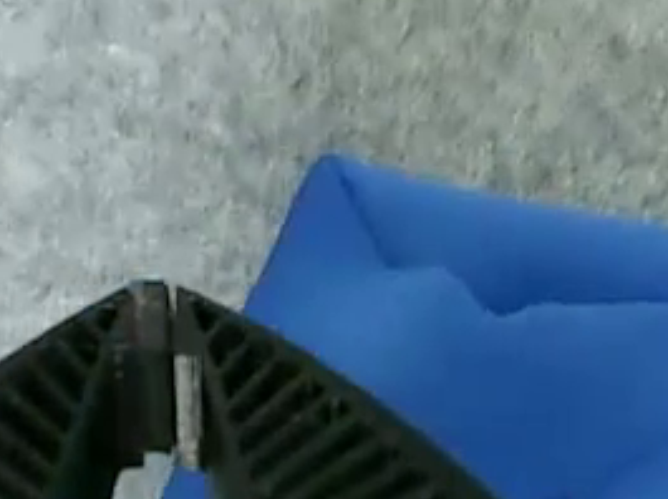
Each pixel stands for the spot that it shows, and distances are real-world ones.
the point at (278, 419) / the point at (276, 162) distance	3 inches
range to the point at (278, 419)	4 inches
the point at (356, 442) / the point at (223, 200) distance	3 inches
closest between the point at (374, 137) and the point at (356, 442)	the point at (356, 442)
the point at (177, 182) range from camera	7 inches
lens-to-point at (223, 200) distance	7 inches
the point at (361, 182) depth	7 inches
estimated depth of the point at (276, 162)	7 inches
